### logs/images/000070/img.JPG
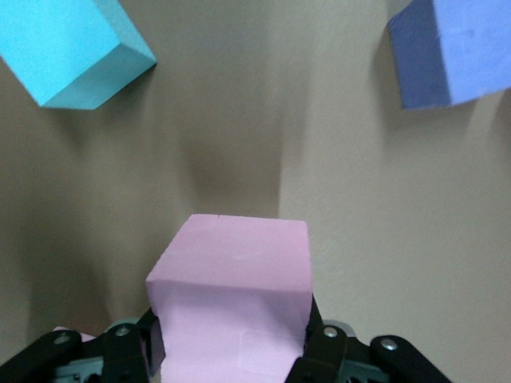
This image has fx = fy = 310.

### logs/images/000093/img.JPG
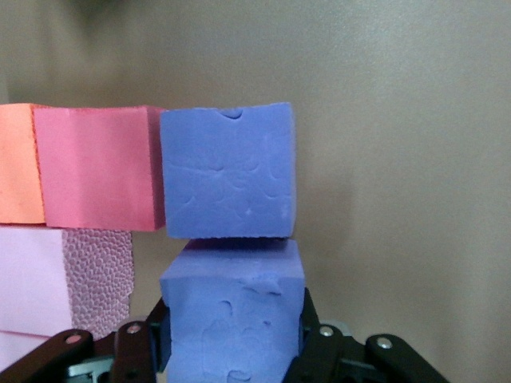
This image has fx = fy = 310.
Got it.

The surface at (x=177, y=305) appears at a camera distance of 13 centimetres.
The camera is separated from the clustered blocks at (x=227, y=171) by 14 centimetres.
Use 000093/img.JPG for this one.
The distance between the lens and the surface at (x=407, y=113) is 18 centimetres.
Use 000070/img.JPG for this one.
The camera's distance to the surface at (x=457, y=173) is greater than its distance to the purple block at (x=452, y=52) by 7 centimetres.
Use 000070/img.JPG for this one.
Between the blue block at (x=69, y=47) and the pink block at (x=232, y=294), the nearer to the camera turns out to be the pink block.
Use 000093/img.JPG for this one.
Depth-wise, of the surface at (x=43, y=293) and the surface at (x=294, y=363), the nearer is the surface at (x=294, y=363).
